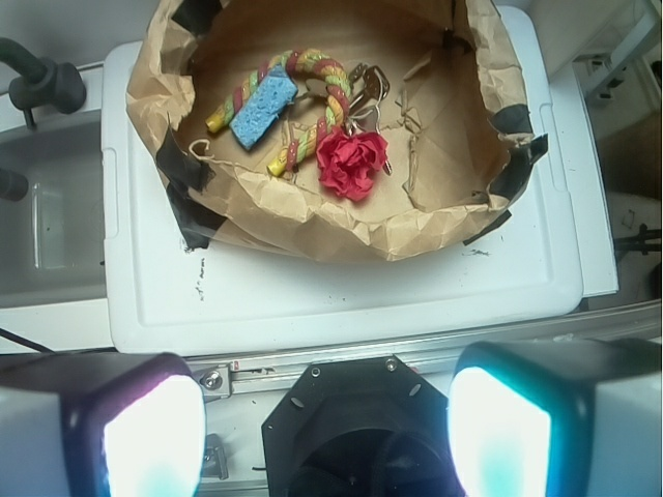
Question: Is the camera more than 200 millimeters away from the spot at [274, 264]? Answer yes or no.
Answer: Yes

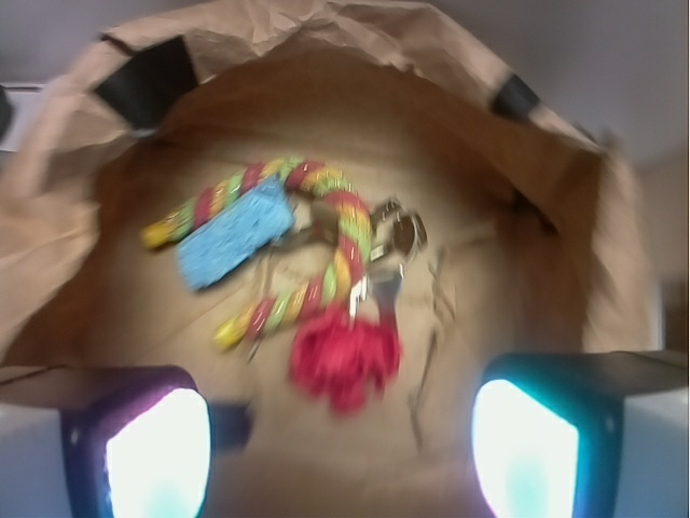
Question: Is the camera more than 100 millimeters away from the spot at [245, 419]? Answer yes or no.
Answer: Yes

